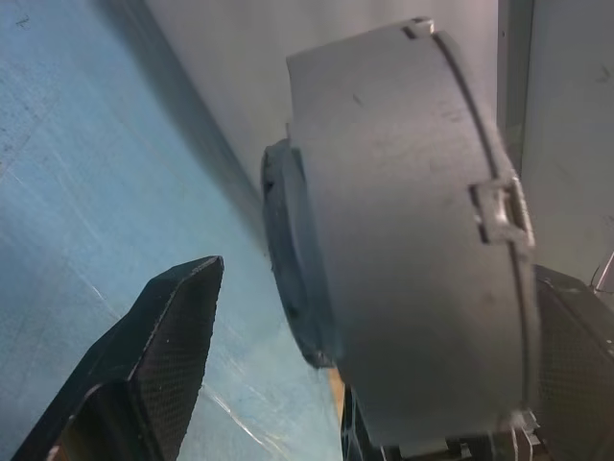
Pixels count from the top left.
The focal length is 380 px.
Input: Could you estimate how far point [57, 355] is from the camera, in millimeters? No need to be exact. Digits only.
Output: 143
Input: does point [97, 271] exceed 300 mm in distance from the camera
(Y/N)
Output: N.
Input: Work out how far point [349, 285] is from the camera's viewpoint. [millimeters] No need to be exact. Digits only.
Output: 60
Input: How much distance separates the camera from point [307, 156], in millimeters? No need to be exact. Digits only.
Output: 63
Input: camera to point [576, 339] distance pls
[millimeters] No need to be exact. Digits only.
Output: 68
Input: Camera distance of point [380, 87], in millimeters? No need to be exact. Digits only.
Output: 67
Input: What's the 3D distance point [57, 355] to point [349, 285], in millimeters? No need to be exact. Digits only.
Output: 139
